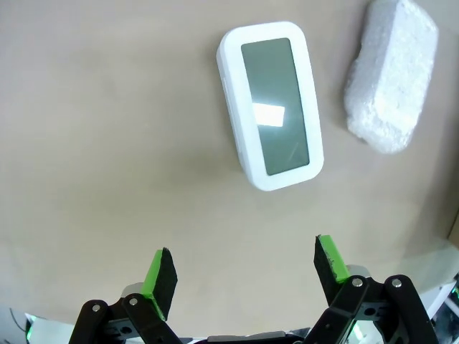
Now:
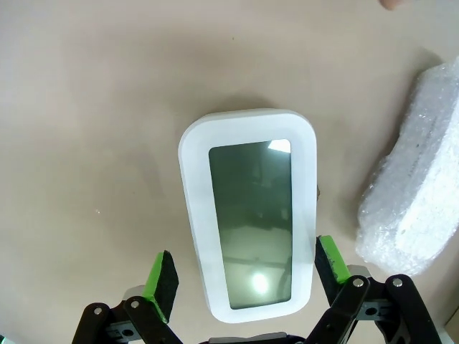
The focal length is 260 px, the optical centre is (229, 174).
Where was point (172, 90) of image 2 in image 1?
[201, 26]
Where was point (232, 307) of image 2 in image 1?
[268, 173]
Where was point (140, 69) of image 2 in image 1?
[176, 13]
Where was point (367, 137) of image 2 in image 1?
[339, 50]
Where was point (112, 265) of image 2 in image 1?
[157, 176]
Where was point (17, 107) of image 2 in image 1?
[68, 54]
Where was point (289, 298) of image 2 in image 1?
[308, 162]
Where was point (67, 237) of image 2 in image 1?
[116, 158]
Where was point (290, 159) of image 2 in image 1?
[291, 53]
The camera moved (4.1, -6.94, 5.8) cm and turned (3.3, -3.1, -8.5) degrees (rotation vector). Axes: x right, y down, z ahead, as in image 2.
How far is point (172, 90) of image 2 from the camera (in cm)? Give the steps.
Same point in image 1: (201, 26)
Lens distortion: too large to triangulate
Depth by eye ≈ 15.5 cm
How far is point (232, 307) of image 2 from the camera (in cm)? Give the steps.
Same point in image 1: (268, 173)
Lens distortion: too large to triangulate
Depth by eye ≈ 15.6 cm
